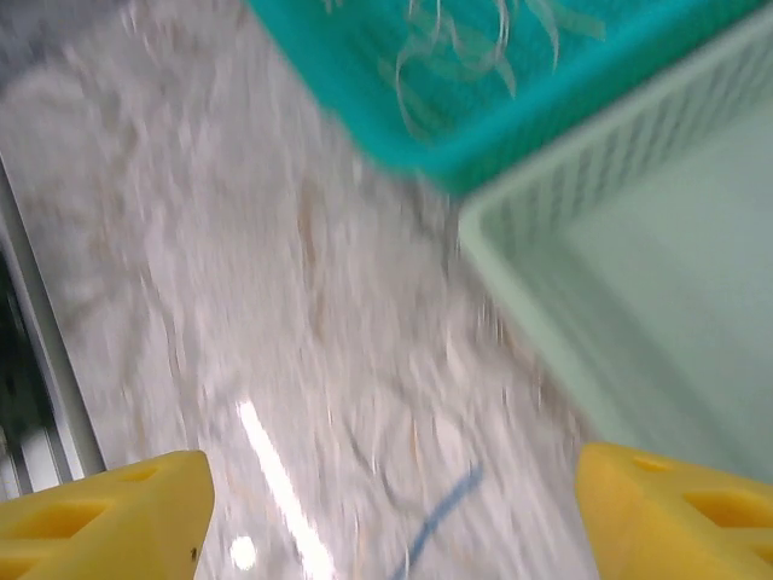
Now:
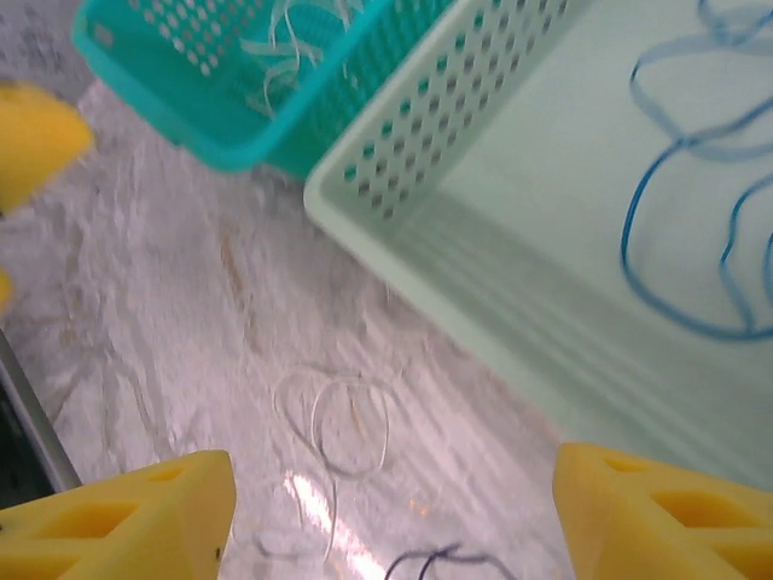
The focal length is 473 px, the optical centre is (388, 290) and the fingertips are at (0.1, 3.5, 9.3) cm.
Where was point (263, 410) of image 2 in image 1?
[312, 402]
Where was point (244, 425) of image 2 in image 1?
[287, 411]
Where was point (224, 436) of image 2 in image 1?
[262, 413]
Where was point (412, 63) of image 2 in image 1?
[607, 128]
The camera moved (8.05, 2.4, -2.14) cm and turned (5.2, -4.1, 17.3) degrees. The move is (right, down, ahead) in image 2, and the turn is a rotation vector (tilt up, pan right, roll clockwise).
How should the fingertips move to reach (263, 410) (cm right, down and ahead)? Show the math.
In image 1: (312, 402)
Lens distortion: small
With the camera's turn undone = (312, 402) rotated by (-5.2, 4.1, -17.3) degrees = (388, 460)
Parallax in x = 388 - 263 = 125 px
Pixels from centre = 388 - 388 = 0 px
Depth = (focal length * move right - pixels from centre * move ahead) / parallax = (473 * 8.05 - 0 * (-2.14)) / 125 = (3807.65 - 0) / 125 = 3807.65 / 125 = 30.5 cm
Right of the camera = (x - centre x) * depth / focal length = (263 - 388) * 30.5 / 473 = -8.1 cm
Down from the camera = (y - centre y) * depth / focal length = (410 - 290) * 30.5 / 473 = 7.7 cm
From the fingertips = (right, down, depth) - fingertips = (-8.1, 7.7, 30.5) - (0.1, 3.5, 9.3) = (-8.2, 4.2, 21.2) cm
Would closing now pinch that exact spot? no
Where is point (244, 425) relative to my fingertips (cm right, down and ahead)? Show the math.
In image 1: (287, 411)
Lens distortion: small
With the camera's turn undone = (287, 411) rotated by (-5.2, 4.1, -17.3) degrees = (367, 476)
Parallax in x = 367 - 244 = 123 px
Pixels from centre = 367 - 388 = -21 px
Depth = (focal length * move right - pixels from centre * move ahead) / parallax = (473 * 8.05 - (-21) * (-2.14)) / 123 = (3807.65 - 44.94) / 123 = 3762.71 / 123 = 30.6 cm
Right of the camera = (x - centre x) * depth / focal length = (244 - 388) * 30.6 / 473 = -9.3 cm
Down from the camera = (y - centre y) * depth / focal length = (425 - 290) * 30.6 / 473 = 8.7 cm
From the fingertips = (right, down, depth) - fingertips = (-9.3, 8.7, 30.6) - (0.1, 3.5, 9.3) = (-9.4, 5.2, 21.3) cm
Would closing now pinch that exact spot? no
